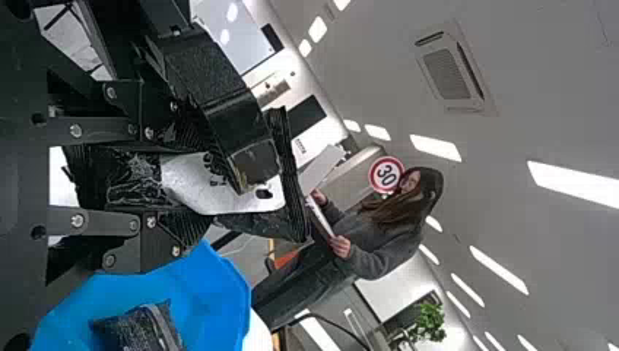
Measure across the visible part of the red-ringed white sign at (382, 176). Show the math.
True size ~ 47.0 cm
Endpoints: (377, 190), (392, 156)
Apparent size = sqrt((392 - 377)**2 + (190 - 156)**2) = 37 px
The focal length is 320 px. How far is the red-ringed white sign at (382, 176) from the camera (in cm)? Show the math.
Depth = focal length * true size / apparent size = 320 * 47.0 / 37 = 406.5 cm
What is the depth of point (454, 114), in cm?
352.5
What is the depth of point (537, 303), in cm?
428.5
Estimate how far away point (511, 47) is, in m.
2.360
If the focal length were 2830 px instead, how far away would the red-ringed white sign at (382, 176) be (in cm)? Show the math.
Depth = focal length * true size / apparent size = 2830 * 47.0 / 37 = 3594.9 cm
